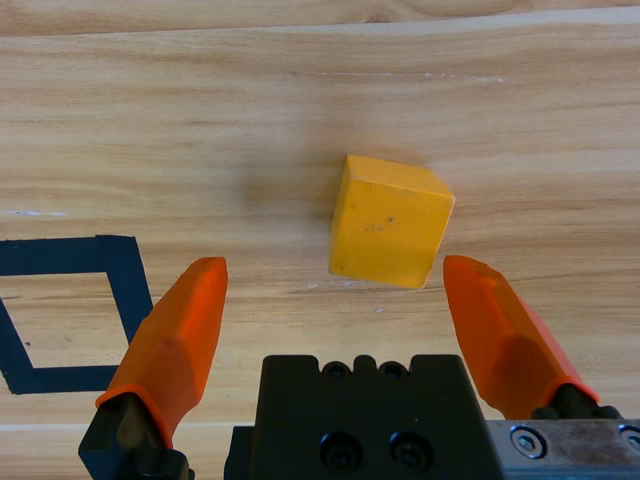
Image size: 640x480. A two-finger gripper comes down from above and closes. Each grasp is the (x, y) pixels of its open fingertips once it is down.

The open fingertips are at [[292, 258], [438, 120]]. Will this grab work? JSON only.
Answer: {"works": true}

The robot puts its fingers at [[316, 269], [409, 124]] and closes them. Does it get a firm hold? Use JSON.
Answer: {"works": true}

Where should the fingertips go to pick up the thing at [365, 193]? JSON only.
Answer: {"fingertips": [[281, 190], [482, 207]]}

